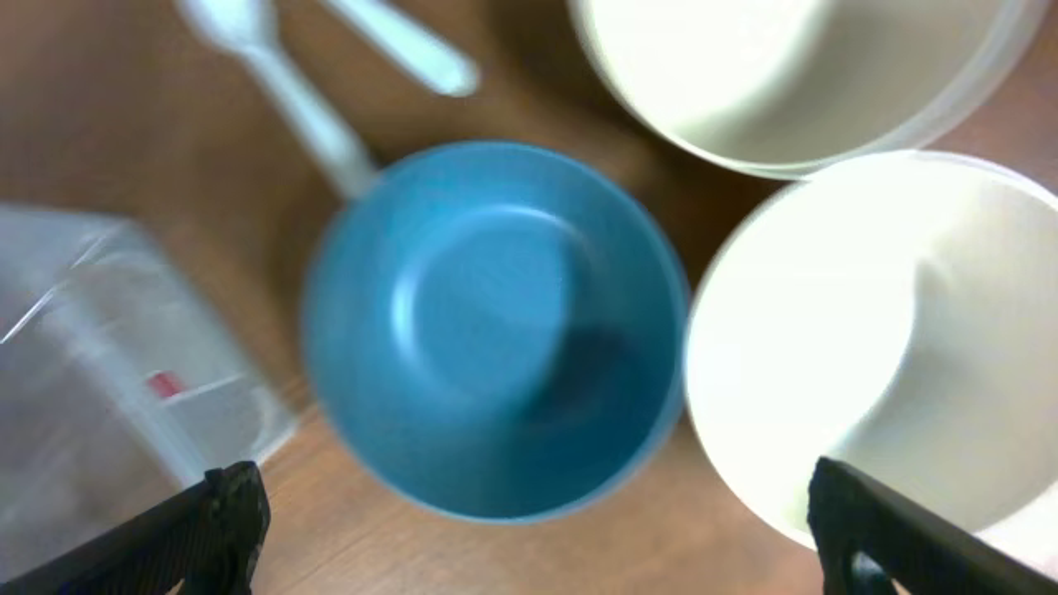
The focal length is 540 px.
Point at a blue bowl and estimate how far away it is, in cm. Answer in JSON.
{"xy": [493, 313], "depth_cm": 29.5}
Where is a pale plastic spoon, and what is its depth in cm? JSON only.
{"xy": [314, 121], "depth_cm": 29.4}
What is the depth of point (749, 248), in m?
0.259
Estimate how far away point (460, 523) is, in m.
0.314
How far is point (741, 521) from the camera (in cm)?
29.6
